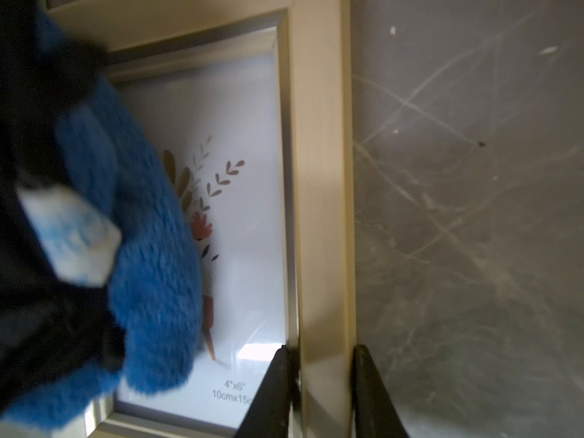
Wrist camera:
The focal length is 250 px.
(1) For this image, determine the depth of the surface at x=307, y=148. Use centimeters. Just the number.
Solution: 8.4
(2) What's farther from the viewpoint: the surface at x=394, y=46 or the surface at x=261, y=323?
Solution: surface at x=261, y=323
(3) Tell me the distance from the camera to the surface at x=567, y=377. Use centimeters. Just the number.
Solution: 7.5
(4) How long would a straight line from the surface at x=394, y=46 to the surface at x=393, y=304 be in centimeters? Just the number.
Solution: 8.7
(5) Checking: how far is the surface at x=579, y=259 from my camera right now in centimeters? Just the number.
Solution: 7.2
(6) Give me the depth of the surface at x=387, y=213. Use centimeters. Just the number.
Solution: 8.9
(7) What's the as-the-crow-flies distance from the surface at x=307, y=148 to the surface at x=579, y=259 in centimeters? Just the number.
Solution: 9.5
